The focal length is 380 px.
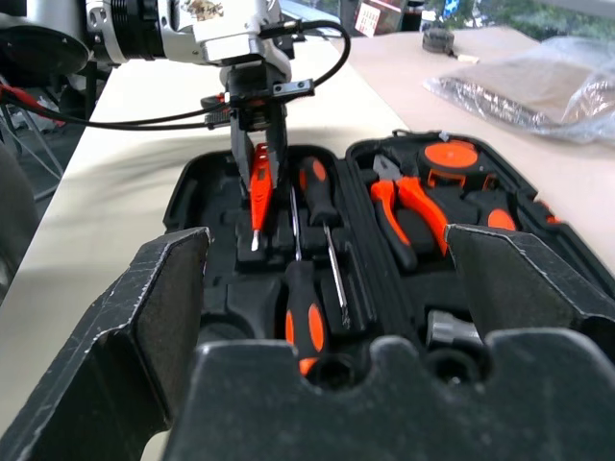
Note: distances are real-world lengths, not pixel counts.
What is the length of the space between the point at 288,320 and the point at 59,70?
27.8 cm

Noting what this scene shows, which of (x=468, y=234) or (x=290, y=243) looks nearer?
(x=468, y=234)

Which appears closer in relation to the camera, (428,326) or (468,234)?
(468,234)

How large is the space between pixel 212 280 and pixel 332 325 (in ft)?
0.30

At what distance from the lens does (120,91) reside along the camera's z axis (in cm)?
56.0

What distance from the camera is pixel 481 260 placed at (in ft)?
0.28

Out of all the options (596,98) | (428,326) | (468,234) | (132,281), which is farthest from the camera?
(596,98)

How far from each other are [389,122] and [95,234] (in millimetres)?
364

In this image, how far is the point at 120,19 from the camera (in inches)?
11.78

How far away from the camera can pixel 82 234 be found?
1.071 ft

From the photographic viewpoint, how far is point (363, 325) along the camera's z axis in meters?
0.23

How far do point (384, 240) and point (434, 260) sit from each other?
0.04m

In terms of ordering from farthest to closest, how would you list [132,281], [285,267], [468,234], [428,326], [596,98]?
[596,98] > [285,267] > [428,326] > [468,234] > [132,281]

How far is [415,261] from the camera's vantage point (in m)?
0.26

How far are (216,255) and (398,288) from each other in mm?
134

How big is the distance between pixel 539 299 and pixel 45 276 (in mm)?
329

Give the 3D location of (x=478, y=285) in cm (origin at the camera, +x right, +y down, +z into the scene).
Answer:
(4.1, 1.4, 8.8)

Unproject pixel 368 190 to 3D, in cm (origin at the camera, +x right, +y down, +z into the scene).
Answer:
(5.8, -3.1, 32.7)

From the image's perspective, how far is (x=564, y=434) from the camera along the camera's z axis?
0.04 m

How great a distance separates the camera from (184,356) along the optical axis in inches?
2.95

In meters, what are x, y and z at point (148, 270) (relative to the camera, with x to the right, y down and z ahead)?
(-0.027, 0.008, 0.068)

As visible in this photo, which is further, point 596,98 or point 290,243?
point 596,98

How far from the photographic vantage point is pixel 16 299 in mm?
274
